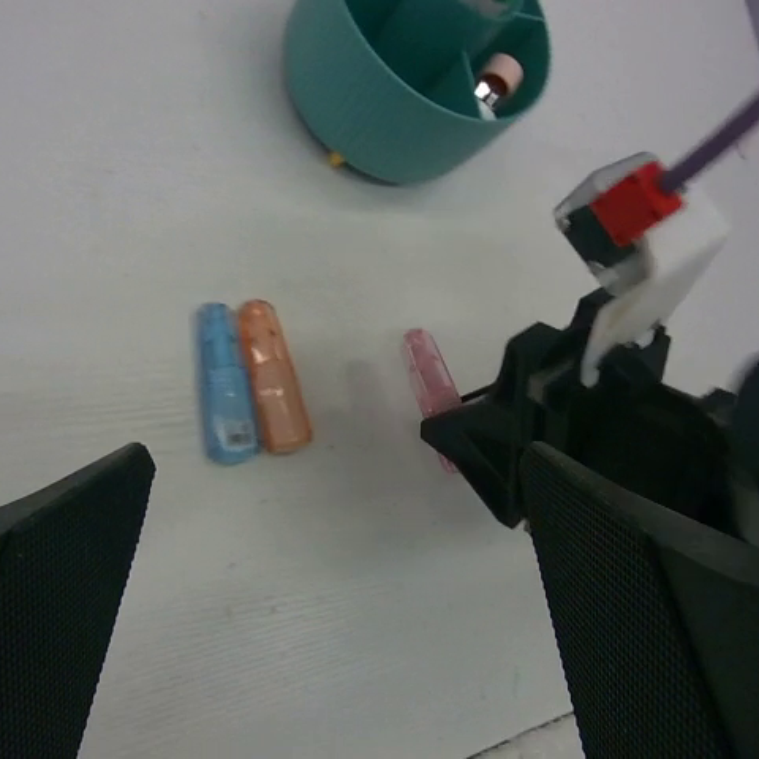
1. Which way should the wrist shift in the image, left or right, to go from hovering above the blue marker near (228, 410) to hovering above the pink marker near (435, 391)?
Right.
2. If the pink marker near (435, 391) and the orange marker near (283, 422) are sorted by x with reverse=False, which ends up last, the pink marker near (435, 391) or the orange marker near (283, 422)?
The pink marker.
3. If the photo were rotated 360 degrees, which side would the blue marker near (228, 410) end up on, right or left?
Left.
